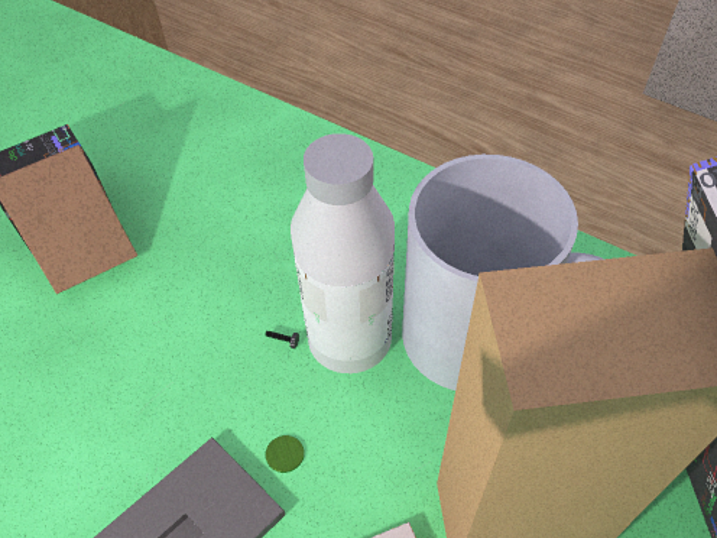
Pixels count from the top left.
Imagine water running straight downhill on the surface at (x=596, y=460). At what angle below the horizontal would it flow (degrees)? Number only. 90
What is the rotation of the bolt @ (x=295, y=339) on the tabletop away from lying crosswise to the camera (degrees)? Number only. 17
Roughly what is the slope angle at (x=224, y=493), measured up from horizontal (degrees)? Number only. 0
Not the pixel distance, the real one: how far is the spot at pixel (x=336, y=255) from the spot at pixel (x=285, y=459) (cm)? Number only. 12
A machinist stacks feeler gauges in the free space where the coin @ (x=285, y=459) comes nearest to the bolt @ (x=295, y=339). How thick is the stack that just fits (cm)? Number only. 5
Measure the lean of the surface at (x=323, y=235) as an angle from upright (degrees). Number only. 23
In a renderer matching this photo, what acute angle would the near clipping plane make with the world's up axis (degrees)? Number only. 53
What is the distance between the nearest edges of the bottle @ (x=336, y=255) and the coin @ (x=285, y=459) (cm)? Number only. 5
